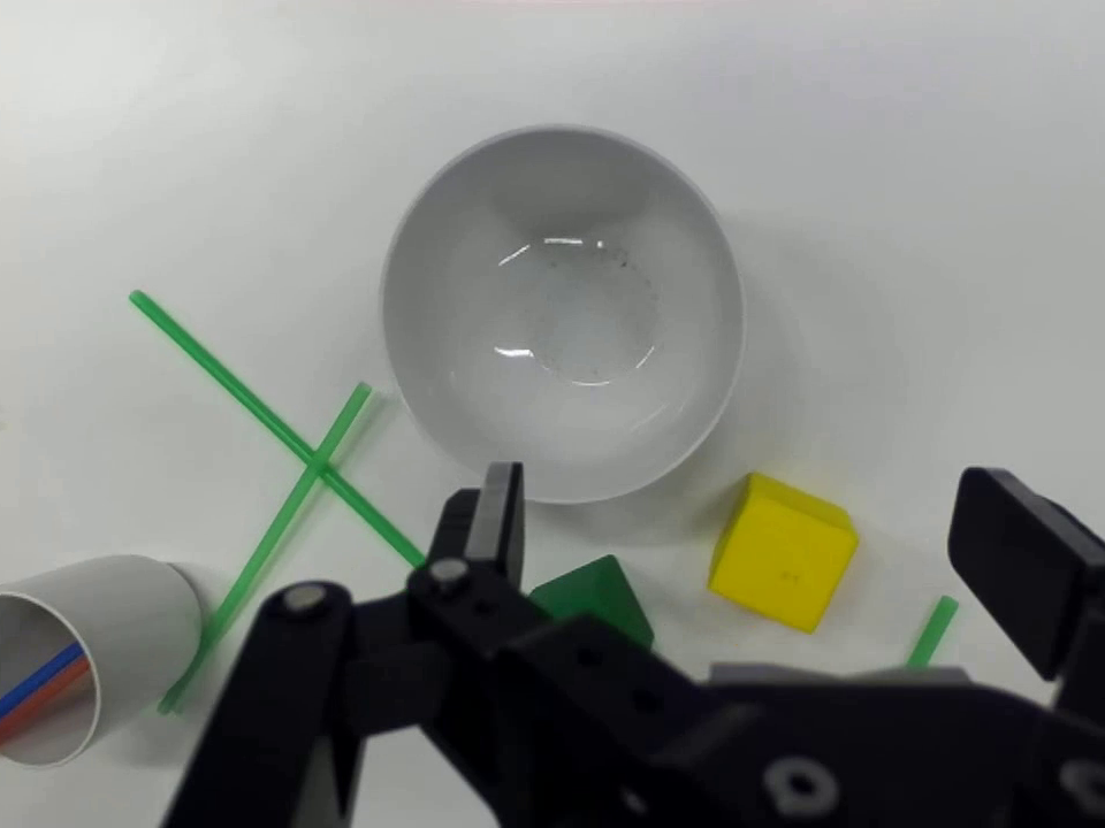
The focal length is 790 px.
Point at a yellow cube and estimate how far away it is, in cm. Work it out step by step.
Position in the image: (787, 544)
Endpoints: (726, 526), (839, 578)
Apparent size = √((839 - 726)² + (578 - 526)²) = 124 px
Actual size ≈ 5.3 cm
Depth = focal length × actual size / apparent size = 790 × 5.3 / 124 = 33.8 cm
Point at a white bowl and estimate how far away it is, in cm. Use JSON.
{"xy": [562, 291], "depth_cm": 39.0}
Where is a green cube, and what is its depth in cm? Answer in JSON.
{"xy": [587, 590], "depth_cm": 36.8}
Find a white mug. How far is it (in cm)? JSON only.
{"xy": [116, 605], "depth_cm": 39.6}
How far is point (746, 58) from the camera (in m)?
0.367
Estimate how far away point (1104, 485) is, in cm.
36.0
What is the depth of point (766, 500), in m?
0.343
